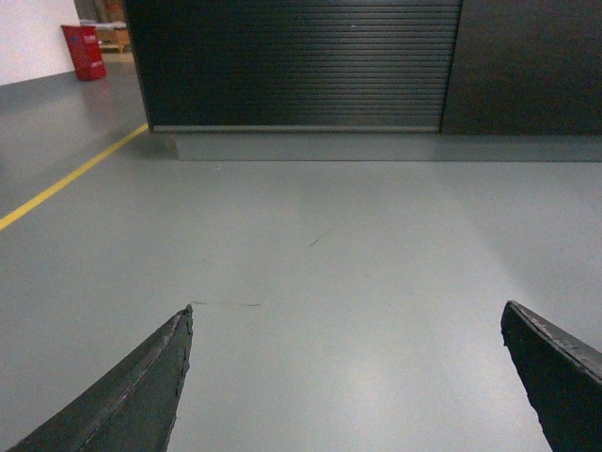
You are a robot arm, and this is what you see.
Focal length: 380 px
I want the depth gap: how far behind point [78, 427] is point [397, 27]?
around 142.6 centimeters
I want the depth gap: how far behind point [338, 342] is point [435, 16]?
around 59.3 centimeters
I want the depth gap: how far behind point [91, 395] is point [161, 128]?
around 165.3 centimeters
